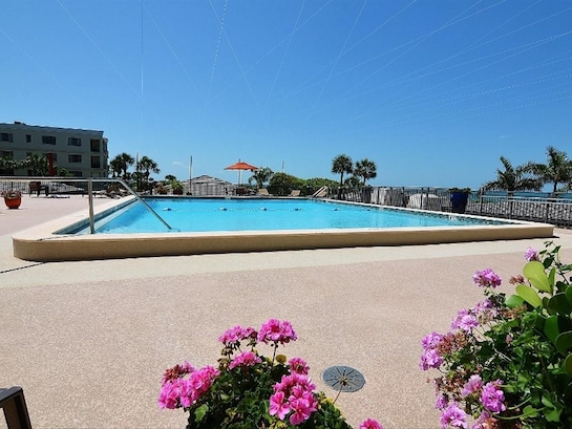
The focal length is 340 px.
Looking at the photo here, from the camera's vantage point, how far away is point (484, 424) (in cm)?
90

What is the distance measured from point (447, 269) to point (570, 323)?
4114mm

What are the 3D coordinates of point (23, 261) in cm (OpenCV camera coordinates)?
(-347, 63, 471)

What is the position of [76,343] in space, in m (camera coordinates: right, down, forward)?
(-1.48, 0.92, 2.49)

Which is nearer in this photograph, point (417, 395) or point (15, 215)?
point (417, 395)

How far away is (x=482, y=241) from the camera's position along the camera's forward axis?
270 inches

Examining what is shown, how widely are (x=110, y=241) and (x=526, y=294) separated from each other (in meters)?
5.12

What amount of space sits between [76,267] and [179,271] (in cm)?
133

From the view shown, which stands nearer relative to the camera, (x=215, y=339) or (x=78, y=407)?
(x=78, y=407)

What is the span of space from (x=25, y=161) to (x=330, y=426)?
160 feet

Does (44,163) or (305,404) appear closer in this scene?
(305,404)

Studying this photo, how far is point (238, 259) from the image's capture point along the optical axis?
5029mm

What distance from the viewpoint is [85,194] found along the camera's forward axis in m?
22.7

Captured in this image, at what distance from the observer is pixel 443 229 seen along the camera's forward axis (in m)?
6.56

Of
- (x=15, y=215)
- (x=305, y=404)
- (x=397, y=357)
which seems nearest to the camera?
(x=305, y=404)

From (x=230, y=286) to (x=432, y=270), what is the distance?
2771 millimetres

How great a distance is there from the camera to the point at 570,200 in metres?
10.1

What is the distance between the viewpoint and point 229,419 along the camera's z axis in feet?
3.37

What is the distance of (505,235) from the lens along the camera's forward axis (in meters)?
7.11

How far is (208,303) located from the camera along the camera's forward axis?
3255 millimetres

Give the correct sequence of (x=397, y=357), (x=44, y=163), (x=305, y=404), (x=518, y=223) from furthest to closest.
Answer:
1. (x=44, y=163)
2. (x=518, y=223)
3. (x=397, y=357)
4. (x=305, y=404)

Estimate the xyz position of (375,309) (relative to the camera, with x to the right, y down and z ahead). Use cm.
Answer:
(84, 90, 315)

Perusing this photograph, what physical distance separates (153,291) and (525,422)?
340 centimetres
